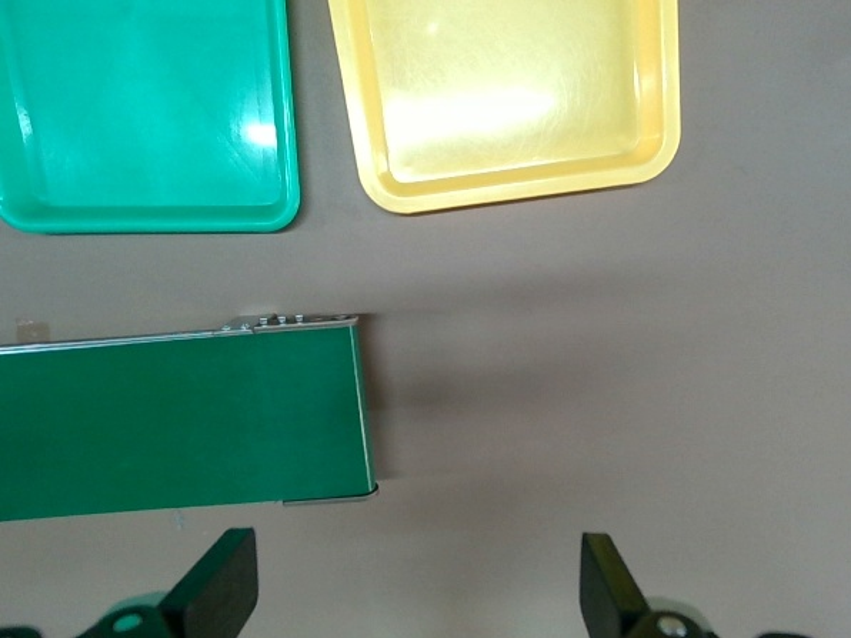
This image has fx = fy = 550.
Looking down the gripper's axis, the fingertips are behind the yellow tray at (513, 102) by 32.7 cm.
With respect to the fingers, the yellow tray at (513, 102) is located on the right.
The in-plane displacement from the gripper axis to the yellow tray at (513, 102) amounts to 5.8 cm right and 22.8 cm up.
